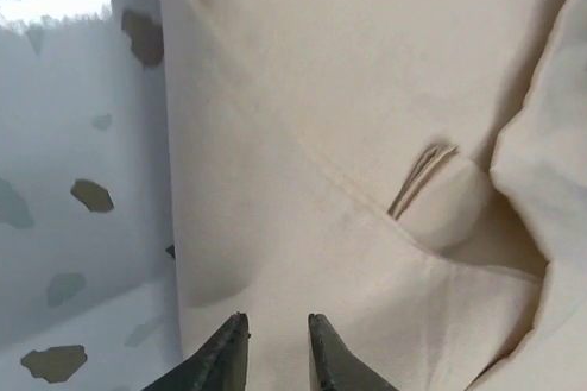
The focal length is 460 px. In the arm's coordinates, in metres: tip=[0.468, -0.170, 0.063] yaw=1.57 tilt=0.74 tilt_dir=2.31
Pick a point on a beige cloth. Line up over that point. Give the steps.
Beige cloth: at (346, 87)
Going straight down, the gripper lands at: (236, 284)
Offset right in the picture: about 0.057 m
Offset up in the picture: about 0.068 m
Picture right, in the arm's axes = (cos(yaw), sin(yaw)) = (cos(1.57), sin(1.57)) = (0.001, 1.000)
Picture up, in the arm's axes = (-sin(yaw), cos(yaw)) = (-1.000, 0.001)
Move = offset right * picture right + offset up * picture up = 0.057 * (0.001, 1.000) + 0.068 * (-1.000, 0.001) = (-0.068, 0.057) m
Goal = tip + move = (0.468, -0.170) + (-0.068, 0.057) = (0.400, -0.113) m
Length of the move = sqrt((-0.068)^2 + 0.057^2) = 0.089 m
Lined up already (within 0.02 m)? 0.089 >= 0.02, so no
